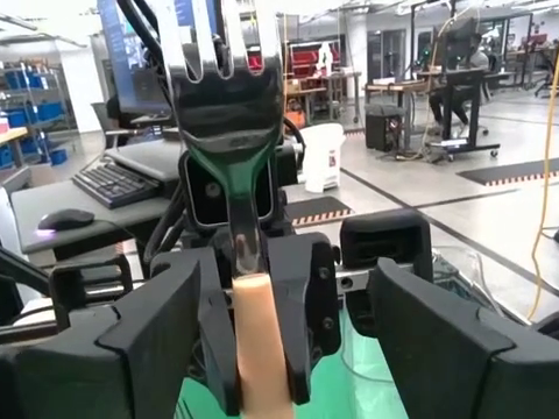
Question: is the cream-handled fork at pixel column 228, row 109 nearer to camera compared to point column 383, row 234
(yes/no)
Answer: yes

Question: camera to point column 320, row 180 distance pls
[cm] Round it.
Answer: approx. 371 centimetres

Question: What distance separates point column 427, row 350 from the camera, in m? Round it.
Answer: approx. 0.08 metres

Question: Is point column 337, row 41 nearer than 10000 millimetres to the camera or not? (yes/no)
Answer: yes

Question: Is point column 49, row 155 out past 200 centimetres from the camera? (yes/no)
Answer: yes

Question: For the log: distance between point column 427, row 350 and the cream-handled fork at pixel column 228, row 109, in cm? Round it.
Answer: approx. 8 centimetres

